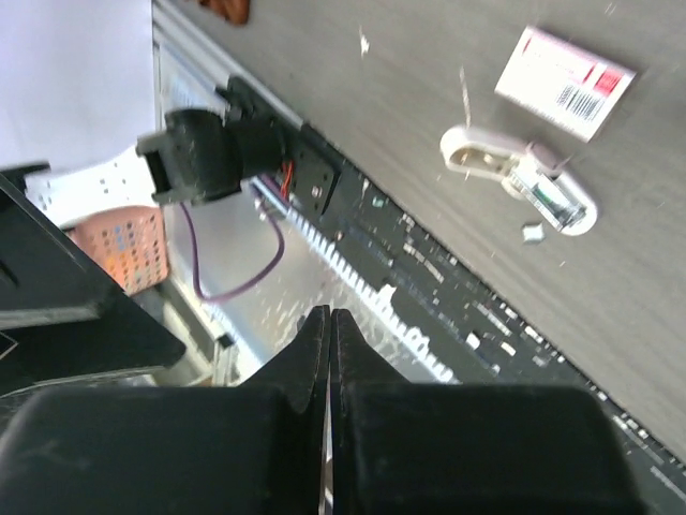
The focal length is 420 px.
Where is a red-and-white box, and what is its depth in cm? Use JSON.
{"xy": [555, 79], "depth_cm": 24.4}
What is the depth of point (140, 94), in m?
0.657
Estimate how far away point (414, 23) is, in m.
0.314
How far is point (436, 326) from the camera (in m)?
0.405
